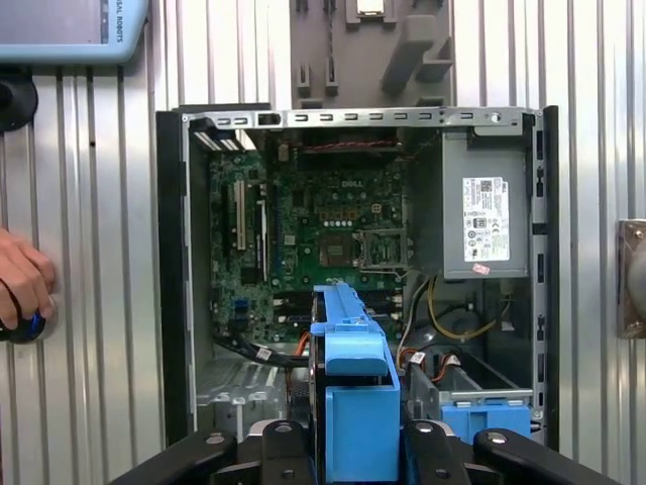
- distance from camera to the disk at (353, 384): 0.12 m
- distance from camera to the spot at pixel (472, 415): 0.36 m
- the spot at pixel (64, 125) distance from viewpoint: 0.52 m
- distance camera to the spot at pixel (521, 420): 0.36 m
